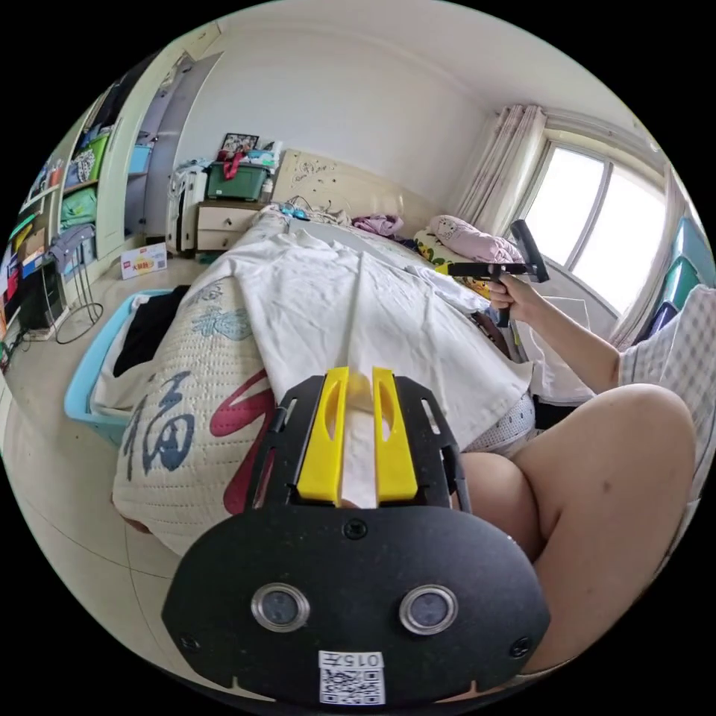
From the viewpoint of this photo, the surface at 341,294 is 41.8 centimetres away.
The depth of the surface at 466,377 is 34.1 centimetres.
The surface at 385,218 lies at roughly 194.8 centimetres from the camera.
From where the picture was taken, the surface at 370,293 is about 47.3 centimetres away.
From the viewpoint of this photo, the surface at 423,341 is 37.8 centimetres away.
The surface at 221,399 lies at roughly 17.0 centimetres from the camera.
The estimated depth of the surface at 189,298 from the camera is 30.9 centimetres.
Going straight from the surface at 466,377 to the surface at 221,399 covers 35.9 centimetres.
